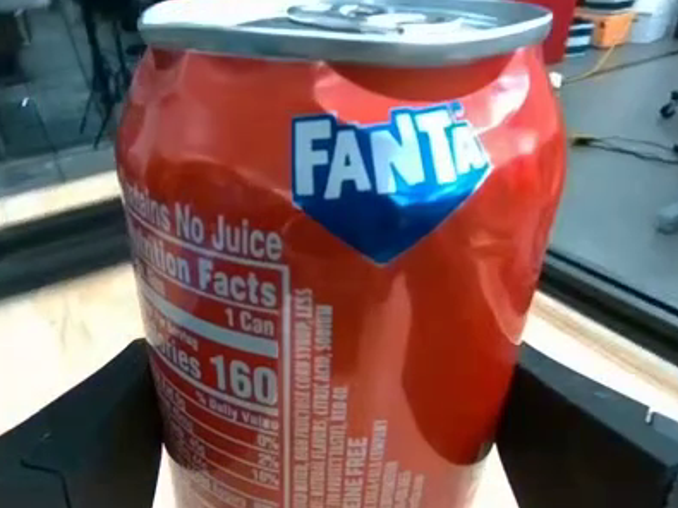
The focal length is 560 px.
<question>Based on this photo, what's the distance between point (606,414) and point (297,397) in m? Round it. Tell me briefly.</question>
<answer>That's roughly 0.04 m.</answer>
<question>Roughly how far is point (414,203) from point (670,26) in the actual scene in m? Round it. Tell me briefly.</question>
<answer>About 5.04 m.</answer>
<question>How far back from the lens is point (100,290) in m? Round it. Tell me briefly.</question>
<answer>0.34 m, roughly.</answer>
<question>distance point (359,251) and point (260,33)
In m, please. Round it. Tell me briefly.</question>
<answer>Around 0.03 m, point to point.</answer>
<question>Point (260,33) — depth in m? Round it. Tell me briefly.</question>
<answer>0.06 m or so.</answer>
